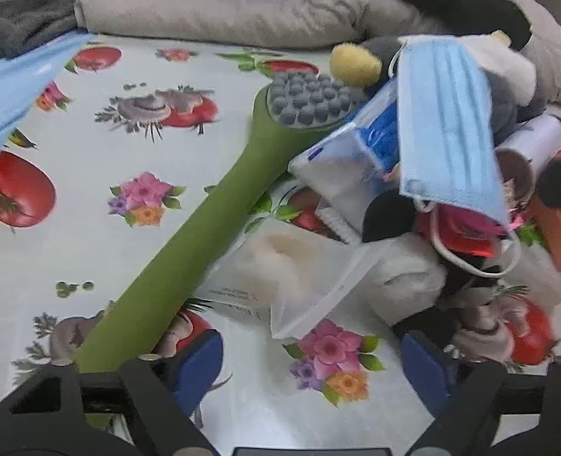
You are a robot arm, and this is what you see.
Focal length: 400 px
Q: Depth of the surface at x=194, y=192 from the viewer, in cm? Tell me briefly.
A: The distance between the lens and the surface at x=194, y=192 is 30.9 cm.
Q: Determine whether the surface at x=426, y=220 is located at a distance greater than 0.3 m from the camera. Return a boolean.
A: False
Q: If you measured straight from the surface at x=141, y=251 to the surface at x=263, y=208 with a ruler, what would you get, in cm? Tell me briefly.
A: The real-world distance between the surface at x=141, y=251 and the surface at x=263, y=208 is approximately 9.8 cm.
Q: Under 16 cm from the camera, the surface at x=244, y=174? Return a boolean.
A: False
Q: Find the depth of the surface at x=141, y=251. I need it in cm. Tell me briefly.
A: The distance from the camera to the surface at x=141, y=251 is 26.3 cm.
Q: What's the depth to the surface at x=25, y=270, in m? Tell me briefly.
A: The range from the camera to the surface at x=25, y=270 is 0.225 m.
